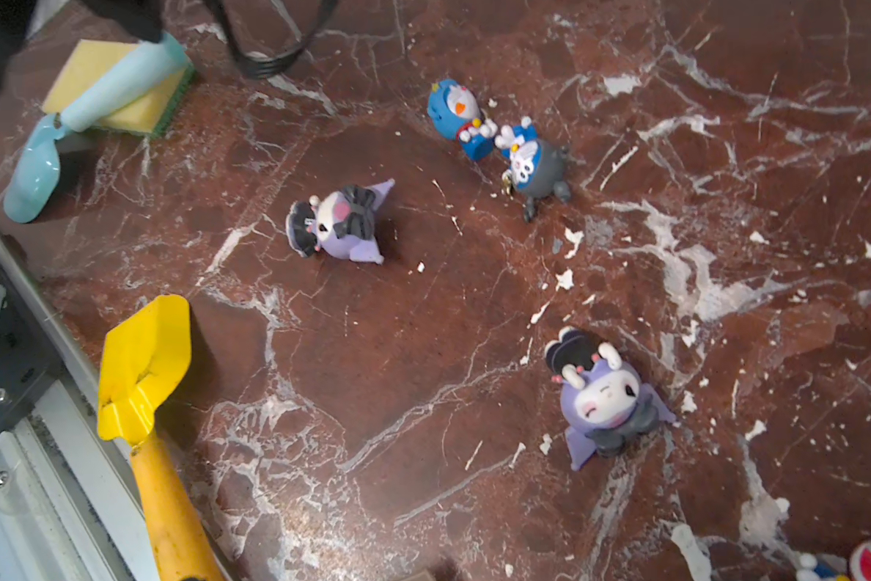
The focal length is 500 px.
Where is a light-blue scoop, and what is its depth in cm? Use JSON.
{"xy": [154, 60], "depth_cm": 36.3}
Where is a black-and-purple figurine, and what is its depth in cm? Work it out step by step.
Location: (613, 408)
Endpoints: (560, 333), (625, 445)
Size in pixels = sqrt((625 - 560)^2 + (445 - 333)^2) = 129 px
True size: about 5.5 cm
Distance = focal length * true size / size in pixels = 500 * 5.5 / 129 = 21.3 cm
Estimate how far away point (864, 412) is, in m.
0.210
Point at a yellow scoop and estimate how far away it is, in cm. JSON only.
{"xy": [149, 344], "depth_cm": 29.6}
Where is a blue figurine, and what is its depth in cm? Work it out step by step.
Location: (451, 108)
Endpoints: (434, 85), (486, 155)
Size in pixels = sqrt((486 - 434)^2 + (155 - 85)^2) = 87 px
True size: about 5.0 cm
Distance = focal length * true size / size in pixels = 500 * 5.0 / 87 = 28.7 cm
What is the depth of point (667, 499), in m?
0.218
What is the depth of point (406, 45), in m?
0.359
